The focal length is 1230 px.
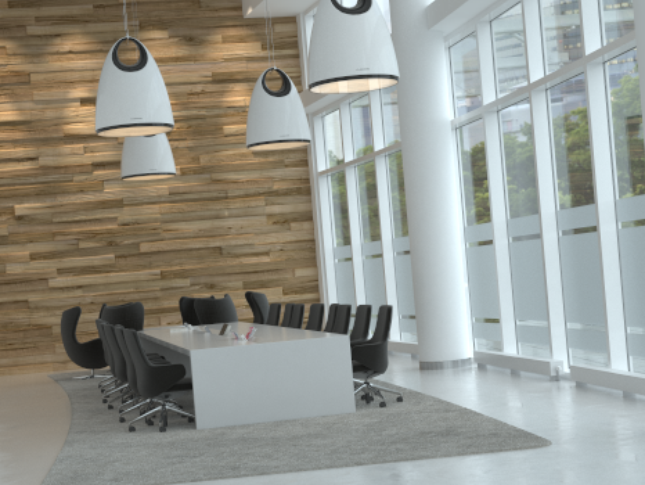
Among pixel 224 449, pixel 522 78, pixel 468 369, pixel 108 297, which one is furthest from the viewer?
pixel 108 297

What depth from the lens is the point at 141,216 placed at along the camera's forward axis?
22301 mm

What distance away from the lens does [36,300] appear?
861 inches

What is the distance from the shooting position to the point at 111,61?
13.5 meters

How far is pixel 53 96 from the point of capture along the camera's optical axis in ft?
72.4

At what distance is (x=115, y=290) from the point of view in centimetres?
2217

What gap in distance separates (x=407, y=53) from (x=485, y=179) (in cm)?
188

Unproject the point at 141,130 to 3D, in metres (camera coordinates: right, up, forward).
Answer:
(-2.02, 1.24, 13.69)

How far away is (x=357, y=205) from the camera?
21185 mm

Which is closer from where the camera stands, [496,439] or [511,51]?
[496,439]

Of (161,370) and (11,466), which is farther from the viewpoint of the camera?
(161,370)

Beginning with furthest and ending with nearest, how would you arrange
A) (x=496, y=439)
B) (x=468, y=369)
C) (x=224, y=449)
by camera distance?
(x=468, y=369) > (x=224, y=449) > (x=496, y=439)

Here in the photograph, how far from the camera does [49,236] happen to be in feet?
72.1

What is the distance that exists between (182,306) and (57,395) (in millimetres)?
4680

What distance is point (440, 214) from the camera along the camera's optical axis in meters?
15.6

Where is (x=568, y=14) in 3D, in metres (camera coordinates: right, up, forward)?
(2.51, 2.32, 12.72)

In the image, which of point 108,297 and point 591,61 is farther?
point 108,297

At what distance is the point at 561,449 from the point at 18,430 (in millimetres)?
6278

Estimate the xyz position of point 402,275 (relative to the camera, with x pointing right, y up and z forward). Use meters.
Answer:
(1.24, -0.52, 19.30)

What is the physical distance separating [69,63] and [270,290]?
5.49 metres

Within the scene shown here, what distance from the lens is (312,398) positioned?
11.4m

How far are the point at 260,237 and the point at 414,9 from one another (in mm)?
7944

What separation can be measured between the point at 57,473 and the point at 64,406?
5.71 meters
